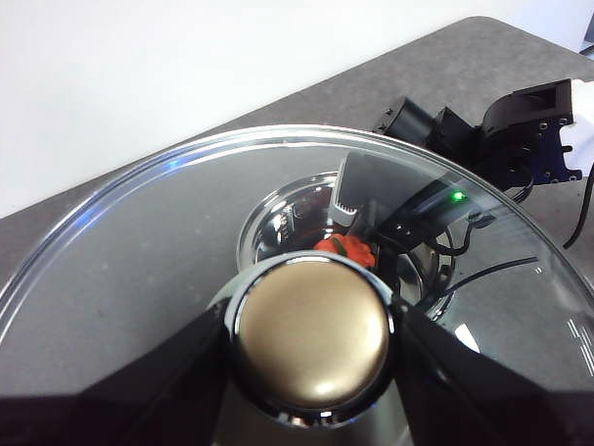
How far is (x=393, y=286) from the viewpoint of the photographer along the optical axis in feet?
0.949

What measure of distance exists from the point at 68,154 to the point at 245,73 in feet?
1.147

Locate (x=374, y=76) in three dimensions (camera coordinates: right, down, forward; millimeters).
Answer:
(174, -328, 994)

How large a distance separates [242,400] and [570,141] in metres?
0.347

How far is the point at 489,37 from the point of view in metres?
1.056

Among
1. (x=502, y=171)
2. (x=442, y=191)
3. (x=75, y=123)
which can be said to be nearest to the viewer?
(x=442, y=191)

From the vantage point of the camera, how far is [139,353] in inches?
9.26

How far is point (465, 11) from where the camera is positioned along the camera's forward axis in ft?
3.657

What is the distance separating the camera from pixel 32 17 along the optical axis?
606 mm

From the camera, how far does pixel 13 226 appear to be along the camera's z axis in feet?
2.471

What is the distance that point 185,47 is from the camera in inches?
30.03

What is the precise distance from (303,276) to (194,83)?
2.552 feet

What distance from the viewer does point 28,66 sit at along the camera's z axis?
2.104ft

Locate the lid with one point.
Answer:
(108,277)

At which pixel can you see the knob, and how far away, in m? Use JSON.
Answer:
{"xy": [311, 328], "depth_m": 0.104}

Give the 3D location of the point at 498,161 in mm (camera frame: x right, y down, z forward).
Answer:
(176, -54, 383)

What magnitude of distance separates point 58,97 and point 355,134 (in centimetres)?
60.7

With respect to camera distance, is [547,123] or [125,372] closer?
[125,372]

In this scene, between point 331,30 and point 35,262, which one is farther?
point 331,30
